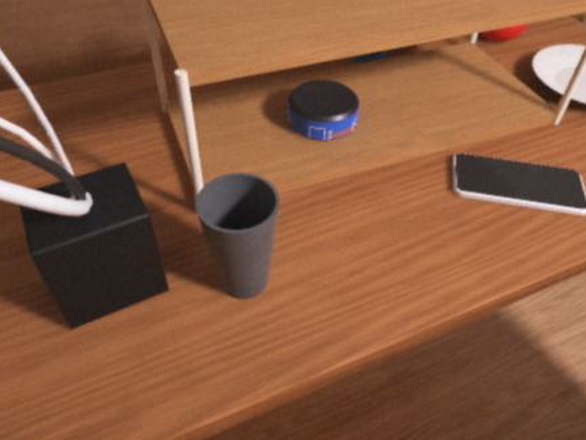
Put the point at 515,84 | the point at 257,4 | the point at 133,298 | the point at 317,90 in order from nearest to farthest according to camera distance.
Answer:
the point at 133,298, the point at 257,4, the point at 317,90, the point at 515,84

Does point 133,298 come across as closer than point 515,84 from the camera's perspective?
Yes

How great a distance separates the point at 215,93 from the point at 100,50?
19.41 inches

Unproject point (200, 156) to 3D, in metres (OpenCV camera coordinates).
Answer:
(-0.105, -0.072, 0.582)

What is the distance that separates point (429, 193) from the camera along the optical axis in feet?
1.879

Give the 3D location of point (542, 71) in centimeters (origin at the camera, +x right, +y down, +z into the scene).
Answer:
(35.6, -21.1, 72.0)

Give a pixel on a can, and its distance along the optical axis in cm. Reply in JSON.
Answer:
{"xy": [323, 109], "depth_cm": 58.9}

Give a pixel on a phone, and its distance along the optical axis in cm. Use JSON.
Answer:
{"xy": [519, 183], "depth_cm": 57.4}

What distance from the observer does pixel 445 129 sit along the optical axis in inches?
24.60

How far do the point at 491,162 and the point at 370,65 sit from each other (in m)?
0.231

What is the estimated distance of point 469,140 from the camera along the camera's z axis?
62.7cm

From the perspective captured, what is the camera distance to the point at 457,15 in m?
0.496

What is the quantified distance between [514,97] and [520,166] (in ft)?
0.433

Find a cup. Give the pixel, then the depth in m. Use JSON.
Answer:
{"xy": [239, 248], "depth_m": 0.406}

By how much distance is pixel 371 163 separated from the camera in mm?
590

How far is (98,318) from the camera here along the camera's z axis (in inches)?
17.94

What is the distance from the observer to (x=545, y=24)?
33.34 inches

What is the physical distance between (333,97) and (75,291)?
1.170ft

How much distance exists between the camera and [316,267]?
0.501 m

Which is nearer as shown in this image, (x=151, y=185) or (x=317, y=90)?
(x=151, y=185)
